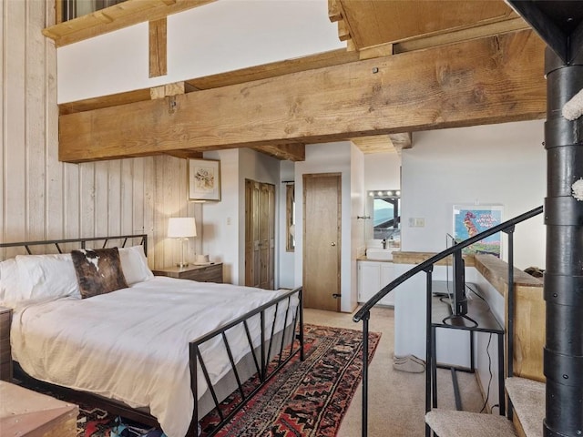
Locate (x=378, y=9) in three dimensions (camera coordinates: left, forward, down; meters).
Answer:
(-0.41, 1.60, -0.99)

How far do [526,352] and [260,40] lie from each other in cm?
222

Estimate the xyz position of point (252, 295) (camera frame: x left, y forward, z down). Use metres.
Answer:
(0.34, 2.92, 0.67)

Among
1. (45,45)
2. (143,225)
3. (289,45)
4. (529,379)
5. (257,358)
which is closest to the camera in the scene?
(529,379)

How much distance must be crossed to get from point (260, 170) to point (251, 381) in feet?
11.3

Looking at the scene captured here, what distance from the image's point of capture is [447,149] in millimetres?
3416

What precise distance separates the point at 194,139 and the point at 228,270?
9.29 feet

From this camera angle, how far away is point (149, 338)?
1.93m

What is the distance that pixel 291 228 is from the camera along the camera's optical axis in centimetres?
591

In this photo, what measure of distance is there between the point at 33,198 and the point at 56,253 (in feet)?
1.73

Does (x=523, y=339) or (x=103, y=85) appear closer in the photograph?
(x=523, y=339)

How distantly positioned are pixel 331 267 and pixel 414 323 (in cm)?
199

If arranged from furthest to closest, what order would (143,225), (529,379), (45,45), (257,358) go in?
(143,225) → (45,45) → (257,358) → (529,379)

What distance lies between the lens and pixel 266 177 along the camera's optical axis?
5.63m

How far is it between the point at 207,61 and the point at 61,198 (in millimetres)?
2046

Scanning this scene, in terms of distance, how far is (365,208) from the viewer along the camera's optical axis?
18.7 feet

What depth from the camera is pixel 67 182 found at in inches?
128

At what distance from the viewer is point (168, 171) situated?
4.48 m

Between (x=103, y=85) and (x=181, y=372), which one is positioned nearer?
(x=181, y=372)

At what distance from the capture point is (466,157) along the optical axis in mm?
3381

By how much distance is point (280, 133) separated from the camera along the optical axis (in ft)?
6.96

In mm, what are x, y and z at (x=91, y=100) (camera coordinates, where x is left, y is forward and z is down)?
(1721, 2904, -1016)
